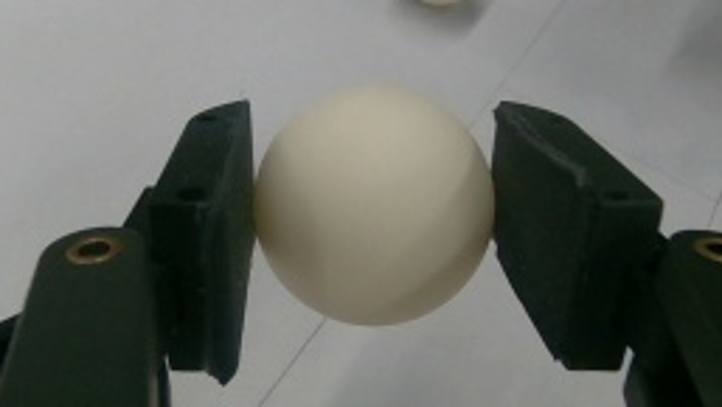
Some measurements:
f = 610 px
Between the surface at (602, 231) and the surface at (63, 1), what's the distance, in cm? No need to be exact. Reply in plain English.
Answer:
The Euclidean distance from the surface at (602, 231) to the surface at (63, 1) measures 25 cm.
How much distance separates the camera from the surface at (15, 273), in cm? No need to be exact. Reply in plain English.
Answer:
The scene depth at the surface at (15, 273) is 19 cm.
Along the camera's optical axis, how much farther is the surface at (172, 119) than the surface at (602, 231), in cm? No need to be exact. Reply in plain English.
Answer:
Depth-wise, the surface at (172, 119) exceeds the surface at (602, 231) by 15 cm.
